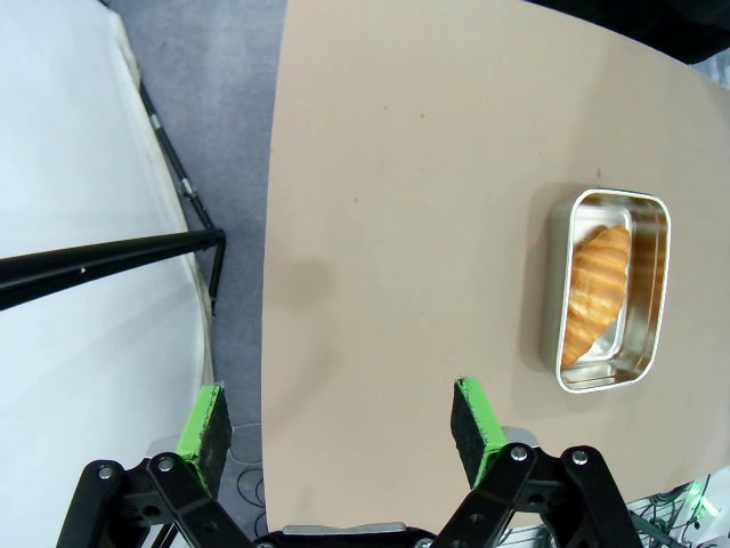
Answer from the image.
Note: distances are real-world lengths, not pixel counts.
the point at (169, 121) ↔ the point at (157, 305) distance ... 0.564 metres
the point at (209, 239) ↔ the point at (527, 383) distance ... 0.757 metres
the point at (98, 79) ↔ the point at (681, 93) distance ... 1.242 metres
which nearer the point at (681, 93) or the point at (209, 239) ... the point at (681, 93)
the point at (157, 305) camera range ... 0.915 metres
nearer the camera, the point at (169, 121) or the point at (98, 79) ... the point at (98, 79)
farther item, the point at (194, 255) vs the point at (527, 383) ... the point at (194, 255)
